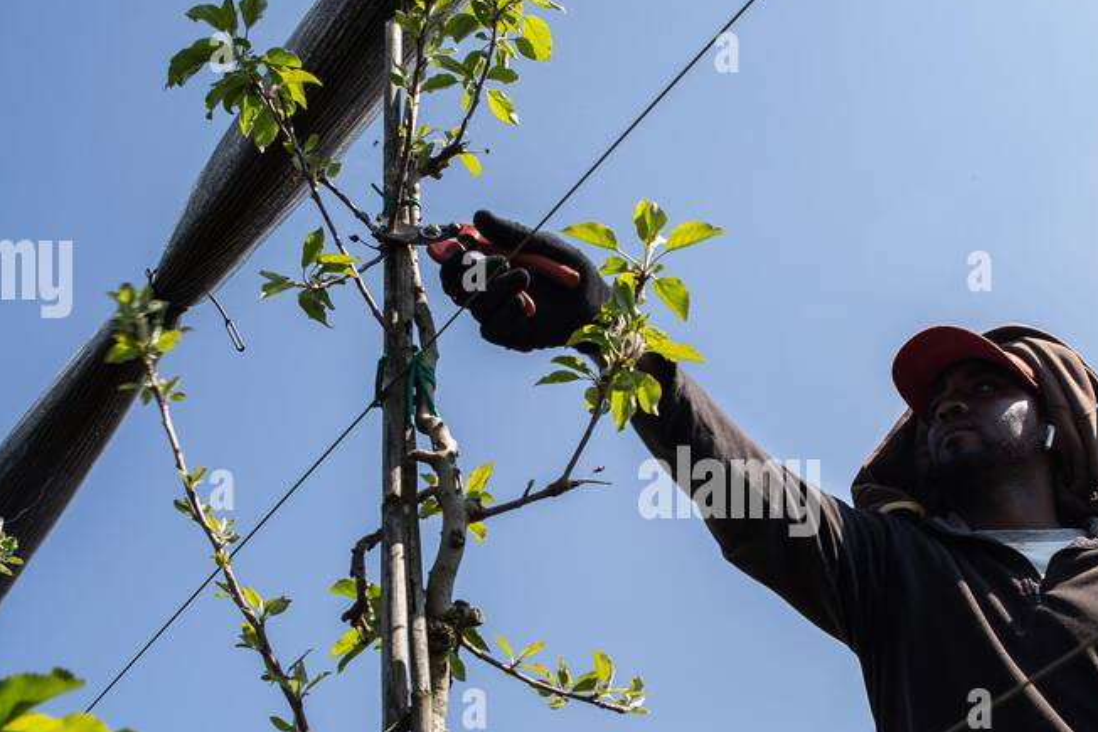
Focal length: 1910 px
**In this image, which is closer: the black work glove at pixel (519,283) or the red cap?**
the black work glove

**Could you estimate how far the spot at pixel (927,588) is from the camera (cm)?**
223 centimetres

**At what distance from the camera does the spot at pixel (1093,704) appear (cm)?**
214 centimetres

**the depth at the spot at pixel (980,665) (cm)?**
215 centimetres

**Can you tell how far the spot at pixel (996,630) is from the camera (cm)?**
222 centimetres

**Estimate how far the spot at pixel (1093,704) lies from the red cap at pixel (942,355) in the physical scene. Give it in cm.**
61 centimetres

